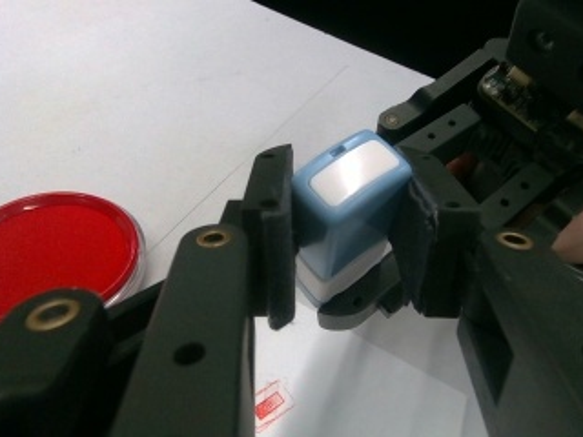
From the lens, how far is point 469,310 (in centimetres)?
7.6

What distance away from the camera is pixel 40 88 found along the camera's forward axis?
29.2 cm

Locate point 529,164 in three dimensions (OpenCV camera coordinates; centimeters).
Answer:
(8.3, -1.9, 13.3)

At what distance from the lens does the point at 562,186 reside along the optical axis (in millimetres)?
130

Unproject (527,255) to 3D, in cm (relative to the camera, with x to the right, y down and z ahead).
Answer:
(4.1, 0.7, 6.6)

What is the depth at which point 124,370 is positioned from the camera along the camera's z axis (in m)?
0.06

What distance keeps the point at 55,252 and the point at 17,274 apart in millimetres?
17

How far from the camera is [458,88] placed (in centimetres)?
14.6

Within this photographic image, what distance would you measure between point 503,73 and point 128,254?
182mm

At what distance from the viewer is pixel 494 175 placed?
0.15 meters

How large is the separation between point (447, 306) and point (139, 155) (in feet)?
0.77

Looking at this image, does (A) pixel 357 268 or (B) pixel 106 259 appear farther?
(B) pixel 106 259

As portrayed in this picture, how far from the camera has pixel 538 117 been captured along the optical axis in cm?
13.1

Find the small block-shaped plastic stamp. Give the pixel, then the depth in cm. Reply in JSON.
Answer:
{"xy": [348, 213], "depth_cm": 8.6}

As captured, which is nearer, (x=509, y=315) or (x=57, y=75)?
(x=509, y=315)

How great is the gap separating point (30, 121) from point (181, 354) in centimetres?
27.8

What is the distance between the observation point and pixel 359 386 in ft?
0.62

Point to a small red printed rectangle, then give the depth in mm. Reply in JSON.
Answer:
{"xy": [272, 405], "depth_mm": 175}

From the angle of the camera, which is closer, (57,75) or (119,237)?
(119,237)
